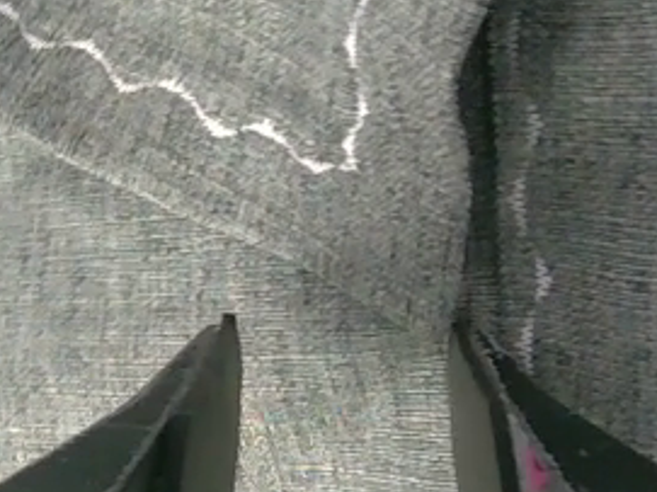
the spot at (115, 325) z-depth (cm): 19
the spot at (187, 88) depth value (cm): 16
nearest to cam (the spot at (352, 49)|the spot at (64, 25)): spot at (352, 49)
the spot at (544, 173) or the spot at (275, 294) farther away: spot at (275, 294)
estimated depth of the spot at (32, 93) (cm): 18
